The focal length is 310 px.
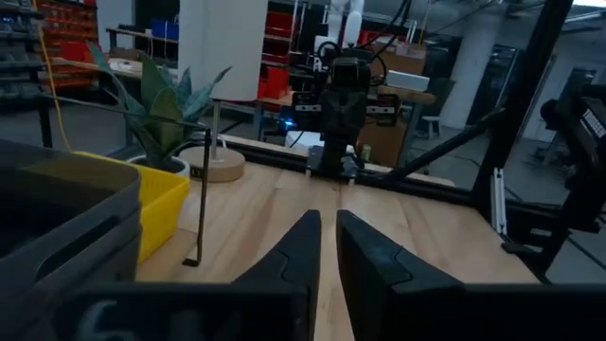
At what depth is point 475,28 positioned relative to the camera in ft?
13.987

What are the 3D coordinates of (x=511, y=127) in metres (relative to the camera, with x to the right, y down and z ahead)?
(0.442, -0.099, 0.652)

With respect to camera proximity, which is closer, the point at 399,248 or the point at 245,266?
the point at 399,248

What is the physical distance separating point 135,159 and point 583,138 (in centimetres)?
85.1

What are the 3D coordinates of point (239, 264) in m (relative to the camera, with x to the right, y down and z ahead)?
(-0.083, 0.114, 0.383)

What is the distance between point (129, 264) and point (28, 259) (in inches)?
3.60

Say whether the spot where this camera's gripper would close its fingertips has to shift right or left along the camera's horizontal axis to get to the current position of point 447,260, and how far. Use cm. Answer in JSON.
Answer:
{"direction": "right", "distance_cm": 22.6}

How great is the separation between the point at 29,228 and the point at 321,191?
500 mm

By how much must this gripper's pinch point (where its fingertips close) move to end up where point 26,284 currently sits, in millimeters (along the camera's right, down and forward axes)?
(-143, 34, 35)

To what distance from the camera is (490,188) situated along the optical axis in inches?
27.59

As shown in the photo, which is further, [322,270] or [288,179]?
[288,179]

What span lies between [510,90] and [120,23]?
5112 mm

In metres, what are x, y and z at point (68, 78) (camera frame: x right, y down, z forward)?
(-3.283, -1.321, 4.201)

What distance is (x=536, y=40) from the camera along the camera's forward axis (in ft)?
1.945

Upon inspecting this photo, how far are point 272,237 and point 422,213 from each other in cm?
35.2

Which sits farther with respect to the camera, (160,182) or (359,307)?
(160,182)

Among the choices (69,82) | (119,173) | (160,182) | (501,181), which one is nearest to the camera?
(119,173)

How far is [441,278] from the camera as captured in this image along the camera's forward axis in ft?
0.204

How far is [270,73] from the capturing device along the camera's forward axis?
263.9cm

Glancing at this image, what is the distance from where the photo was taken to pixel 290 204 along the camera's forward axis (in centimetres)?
61.1

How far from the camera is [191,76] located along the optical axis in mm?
566

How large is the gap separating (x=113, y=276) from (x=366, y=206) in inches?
20.18

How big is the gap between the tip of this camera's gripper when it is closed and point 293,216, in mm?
462

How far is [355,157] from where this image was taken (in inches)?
31.20

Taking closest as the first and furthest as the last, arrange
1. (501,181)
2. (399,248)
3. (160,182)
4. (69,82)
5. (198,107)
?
(399,248)
(160,182)
(198,107)
(501,181)
(69,82)

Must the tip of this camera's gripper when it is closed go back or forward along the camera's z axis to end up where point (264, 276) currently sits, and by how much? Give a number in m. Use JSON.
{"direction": "back", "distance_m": 0.048}

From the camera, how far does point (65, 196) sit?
0.852ft
